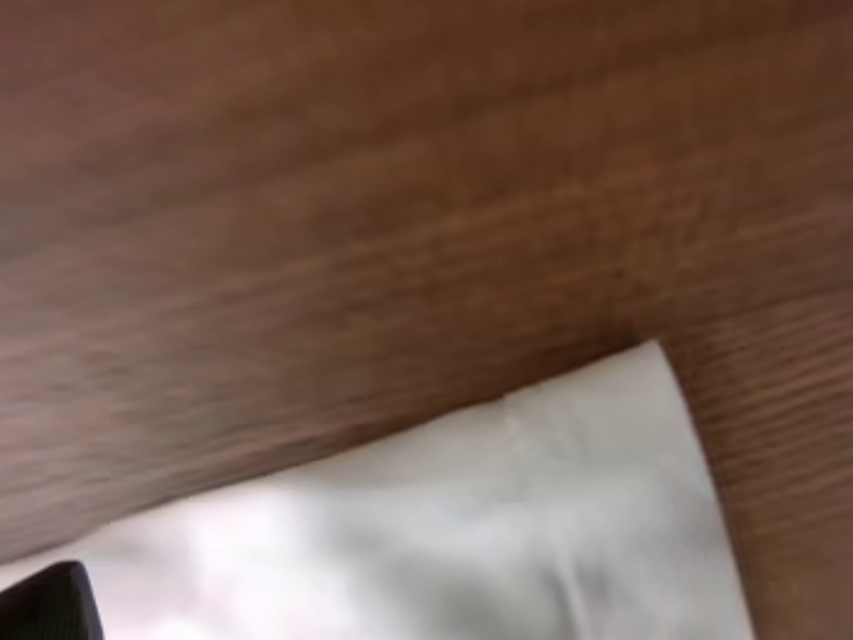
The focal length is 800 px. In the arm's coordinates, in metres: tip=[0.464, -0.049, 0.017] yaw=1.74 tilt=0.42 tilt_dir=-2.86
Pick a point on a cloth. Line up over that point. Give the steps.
Cloth: pixel (457, 594)
Where the gripper would land: (505, 533)
Gap right in the picture ≈ -0.008 m
Gap up in the picture ≈ -0.011 m
Picture right, in the arm's axes = (cos(yaw), sin(yaw)) = (cos(1.74), sin(1.74)) = (-0.168, 0.986)
Picture up, in the arm's axes = (-sin(yaw), cos(yaw)) = (-0.986, -0.168)
Move = gap right × picture right + gap up × picture up = -0.008 × (-0.168, 0.986) + (-0.011) × (-0.986, -0.168) = (0.012, -0.006) m
Goal = tip + move = (0.464, -0.049) + (0.012, -0.006) = (0.476, -0.055) m
Length of the move = √(0.012² + (-0.006)²) = 0.013 m
Lined up before the move (within 0.02 m)? 0.013 < 0.02, so yes
